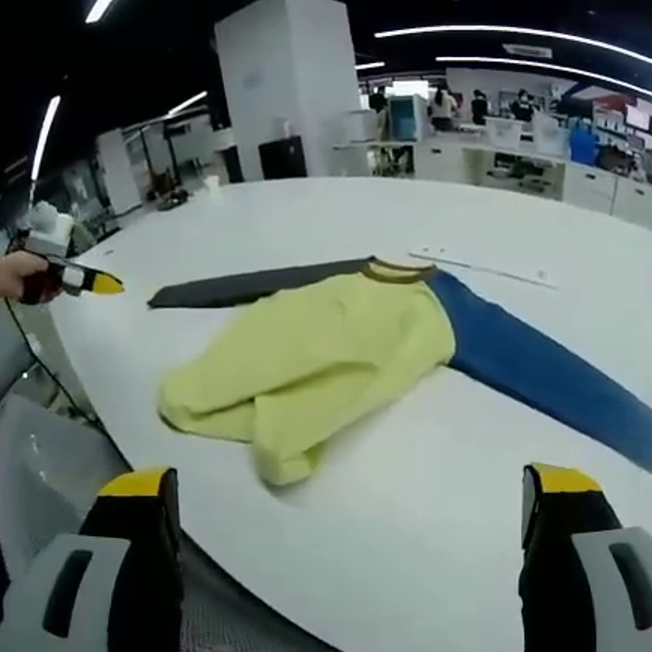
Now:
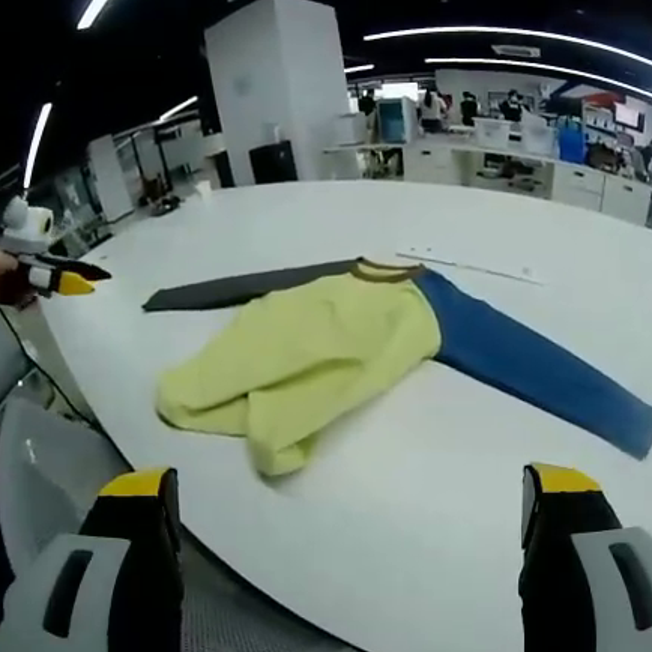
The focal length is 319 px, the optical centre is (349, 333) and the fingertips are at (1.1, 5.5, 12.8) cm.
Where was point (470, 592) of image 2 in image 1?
[474, 604]
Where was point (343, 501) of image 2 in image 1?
[351, 511]
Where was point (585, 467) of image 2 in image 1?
[586, 469]
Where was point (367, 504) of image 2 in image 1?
[375, 514]
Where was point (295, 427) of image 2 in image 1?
[303, 434]
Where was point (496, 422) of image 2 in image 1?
[509, 432]
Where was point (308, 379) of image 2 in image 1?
[317, 383]
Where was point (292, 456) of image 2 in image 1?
[299, 465]
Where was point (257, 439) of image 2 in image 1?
[263, 446]
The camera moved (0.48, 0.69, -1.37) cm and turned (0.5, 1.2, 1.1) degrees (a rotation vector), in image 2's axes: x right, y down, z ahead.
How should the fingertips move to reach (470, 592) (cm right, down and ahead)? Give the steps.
Match in image 1: (474, 604)
Lens distortion: too large to triangulate
Depth by eye ≈ 17.3 cm
Right of the camera ≈ 9.5 cm
Down from the camera ≈ 20.2 cm
From the fingertips = (right, down, depth) - fingertips = (9.5, 20.2, 17.3) - (1.1, 5.5, 12.8) = (8.4, 14.7, 4.5) cm
Between the fingers? no
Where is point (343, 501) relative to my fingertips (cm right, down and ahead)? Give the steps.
Match in image 1: (351, 511)
Lens distortion: too large to triangulate
Depth by eye ≈ 26.0 cm
Right of the camera ≈ -0.6 cm
Down from the camera ≈ 15.1 cm
From the fingertips = (right, down, depth) - fingertips = (-0.6, 15.1, 26.0) - (1.1, 5.5, 12.8) = (-1.7, 9.6, 13.2) cm
Between the fingers? no
